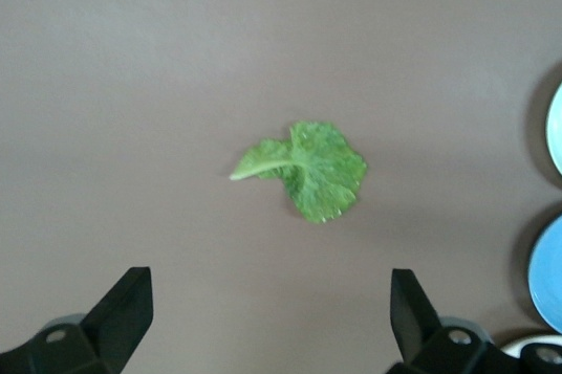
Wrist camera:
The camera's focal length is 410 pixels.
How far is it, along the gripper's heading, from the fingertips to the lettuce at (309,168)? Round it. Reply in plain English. 36 cm ahead.
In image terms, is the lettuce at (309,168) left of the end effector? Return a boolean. false
